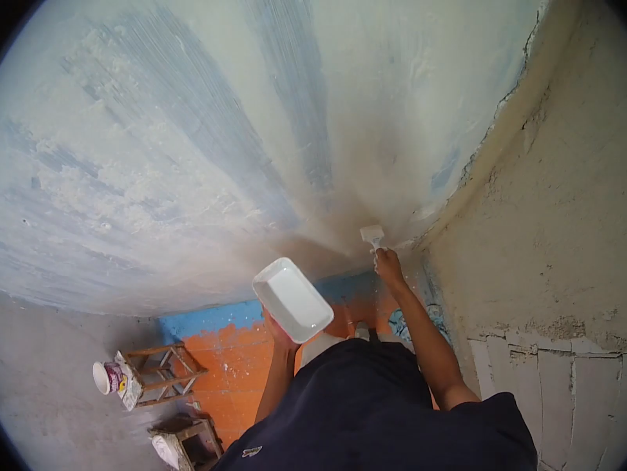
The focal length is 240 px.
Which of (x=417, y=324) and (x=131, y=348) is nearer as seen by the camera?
(x=417, y=324)

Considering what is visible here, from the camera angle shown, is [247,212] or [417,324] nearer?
[417,324]

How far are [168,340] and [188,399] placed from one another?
0.549 meters

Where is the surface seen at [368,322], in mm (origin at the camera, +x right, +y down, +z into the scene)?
(358, 564, 1470)

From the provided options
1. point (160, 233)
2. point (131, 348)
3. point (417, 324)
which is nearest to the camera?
point (417, 324)

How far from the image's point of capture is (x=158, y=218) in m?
0.454

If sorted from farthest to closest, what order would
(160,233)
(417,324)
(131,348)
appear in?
(131,348) → (160,233) → (417,324)

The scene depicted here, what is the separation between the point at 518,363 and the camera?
588 mm

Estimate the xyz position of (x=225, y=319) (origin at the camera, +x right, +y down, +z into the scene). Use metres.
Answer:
(-0.664, 0.620, 1.637)

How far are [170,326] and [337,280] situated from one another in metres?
1.460

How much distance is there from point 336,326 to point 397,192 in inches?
44.10

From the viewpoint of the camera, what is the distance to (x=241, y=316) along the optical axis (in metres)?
1.623

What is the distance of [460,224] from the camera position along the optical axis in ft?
2.917

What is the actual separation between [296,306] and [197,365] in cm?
158.1

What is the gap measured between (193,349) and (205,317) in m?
0.309

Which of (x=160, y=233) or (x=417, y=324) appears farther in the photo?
(x=160, y=233)

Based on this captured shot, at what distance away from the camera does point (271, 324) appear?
1.765 feet

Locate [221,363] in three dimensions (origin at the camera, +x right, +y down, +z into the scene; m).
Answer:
(-0.709, 0.960, 1.545)

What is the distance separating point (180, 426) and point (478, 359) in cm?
225.0

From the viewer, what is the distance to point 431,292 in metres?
1.413

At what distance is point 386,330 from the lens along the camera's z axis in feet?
4.705

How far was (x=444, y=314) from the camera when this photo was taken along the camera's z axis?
1295 millimetres

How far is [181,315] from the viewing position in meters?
1.731
